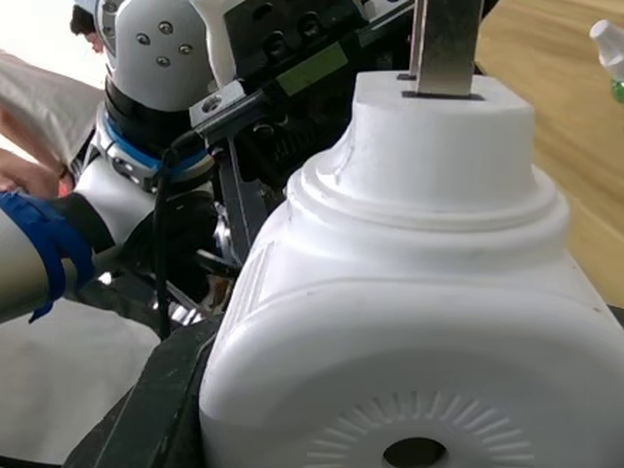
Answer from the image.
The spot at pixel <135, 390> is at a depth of 0.072 m.
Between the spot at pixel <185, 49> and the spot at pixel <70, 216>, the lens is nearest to the spot at pixel <185, 49>.
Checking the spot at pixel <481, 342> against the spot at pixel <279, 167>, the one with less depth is the spot at pixel <481, 342>.
